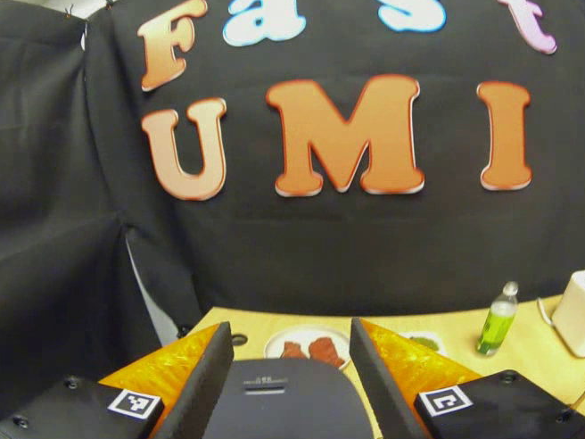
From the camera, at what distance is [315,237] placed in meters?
0.729

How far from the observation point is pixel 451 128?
55.1cm

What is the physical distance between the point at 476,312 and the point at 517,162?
1.540 ft

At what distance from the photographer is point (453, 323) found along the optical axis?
619mm

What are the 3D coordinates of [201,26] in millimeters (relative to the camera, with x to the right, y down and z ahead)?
(-268, -647, 627)

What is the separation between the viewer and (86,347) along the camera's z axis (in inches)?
27.75

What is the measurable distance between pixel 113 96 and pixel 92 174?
32.8cm

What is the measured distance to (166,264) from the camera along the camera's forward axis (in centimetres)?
101.0

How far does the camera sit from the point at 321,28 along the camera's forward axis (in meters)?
0.557

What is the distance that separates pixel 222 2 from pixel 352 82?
0.504m

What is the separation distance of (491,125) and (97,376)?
1.524m

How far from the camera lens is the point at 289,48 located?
0.595 meters

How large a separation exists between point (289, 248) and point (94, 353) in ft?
2.776

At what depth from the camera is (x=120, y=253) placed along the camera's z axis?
3.080 feet

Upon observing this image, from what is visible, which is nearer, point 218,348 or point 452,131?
point 218,348

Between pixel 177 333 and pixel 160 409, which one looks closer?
pixel 160 409

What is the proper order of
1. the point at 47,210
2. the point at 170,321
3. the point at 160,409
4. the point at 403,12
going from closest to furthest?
the point at 160,409
the point at 403,12
the point at 47,210
the point at 170,321

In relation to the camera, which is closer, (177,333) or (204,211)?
(204,211)

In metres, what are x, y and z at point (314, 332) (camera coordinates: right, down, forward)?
(0.055, 0.317, 0.652)

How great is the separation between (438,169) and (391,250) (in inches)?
10.12

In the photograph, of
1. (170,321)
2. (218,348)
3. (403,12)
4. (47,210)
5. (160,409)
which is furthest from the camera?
(170,321)

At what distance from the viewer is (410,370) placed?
92mm

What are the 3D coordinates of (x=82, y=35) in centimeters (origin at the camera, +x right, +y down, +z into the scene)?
(-86.0, -84.7, 67.9)
